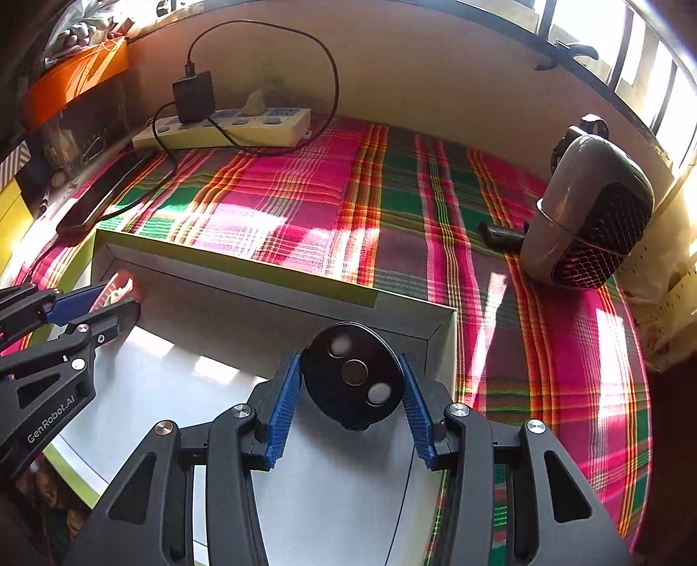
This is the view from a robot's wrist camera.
Distance from the black round disc seen at x=352, y=377 to the spot at x=458, y=205 (mm)?
=> 200 millimeters
Length of the straight line joining the spot at x=141, y=272 and the spot at x=208, y=414 (mm)?
=> 112 millimeters
Estimate the true distance between the spot at x=150, y=345 and the spot at x=296, y=78. Use mm.
=> 372 millimeters
Check: the black round disc seen at x=352, y=377 nearer than 200 millimeters to camera?
=> Yes
What depth would a depth sensor at the camera report for the spot at x=150, y=345 (mm)?
=> 124 millimeters
